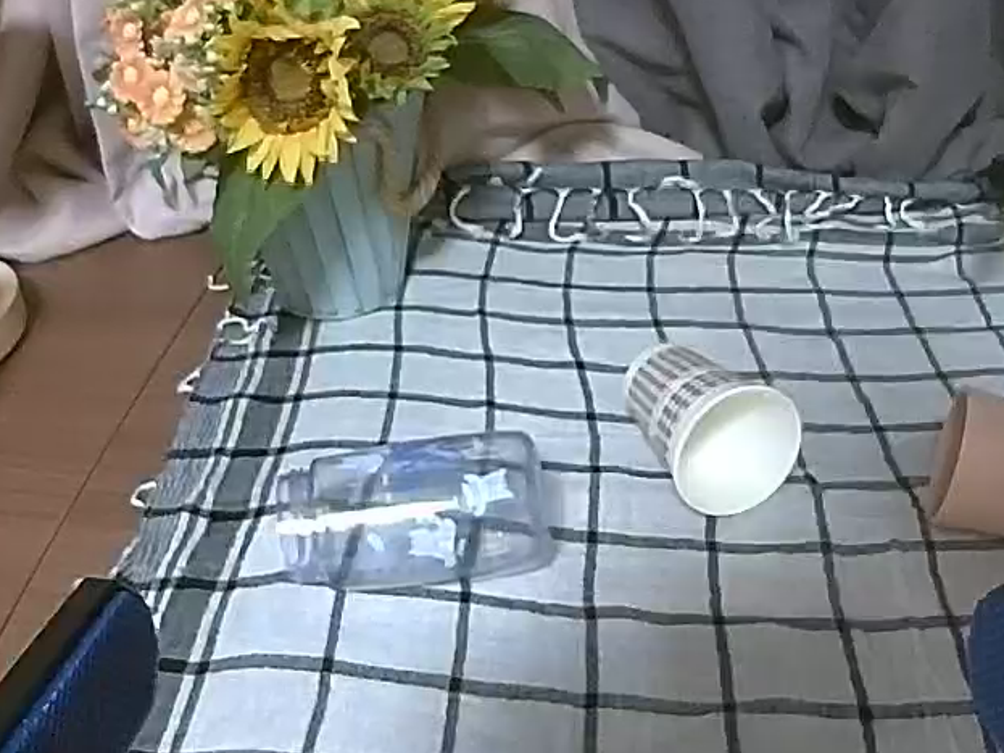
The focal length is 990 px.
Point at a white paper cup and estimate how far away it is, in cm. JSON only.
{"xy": [713, 424], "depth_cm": 48.9}
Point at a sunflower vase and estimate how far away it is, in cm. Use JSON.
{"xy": [334, 228], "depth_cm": 64.4}
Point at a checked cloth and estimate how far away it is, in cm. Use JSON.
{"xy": [656, 744], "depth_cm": 38.9}
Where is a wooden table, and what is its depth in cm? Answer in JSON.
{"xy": [28, 486], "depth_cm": 53.0}
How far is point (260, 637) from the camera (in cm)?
43.7
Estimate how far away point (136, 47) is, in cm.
51.5
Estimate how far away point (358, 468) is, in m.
0.483
